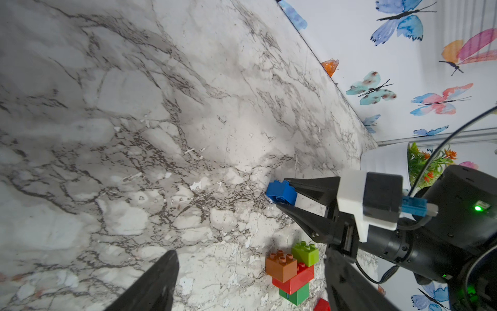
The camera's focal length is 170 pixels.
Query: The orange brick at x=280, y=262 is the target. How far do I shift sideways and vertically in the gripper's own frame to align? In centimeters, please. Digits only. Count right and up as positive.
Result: 4.0, -13.4
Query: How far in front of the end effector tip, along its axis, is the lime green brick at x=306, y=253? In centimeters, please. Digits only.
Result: 11.5
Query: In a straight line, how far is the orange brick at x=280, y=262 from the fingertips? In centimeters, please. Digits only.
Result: 16.5
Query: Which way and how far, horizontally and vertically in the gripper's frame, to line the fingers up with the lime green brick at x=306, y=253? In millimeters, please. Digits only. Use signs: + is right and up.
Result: 85, -154
